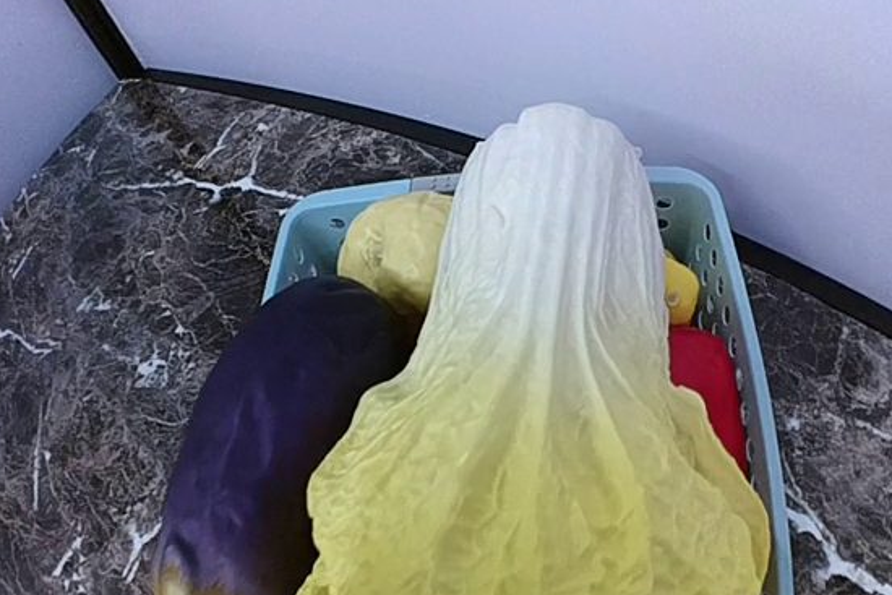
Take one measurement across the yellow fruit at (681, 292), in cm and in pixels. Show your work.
True size ~ 2.5 cm
Opposite edges: (681, 265), (681, 325)
Size in pixels = 325 - 265 = 60 px
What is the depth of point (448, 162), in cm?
36.7
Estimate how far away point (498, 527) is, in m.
0.104
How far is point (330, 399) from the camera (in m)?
0.161
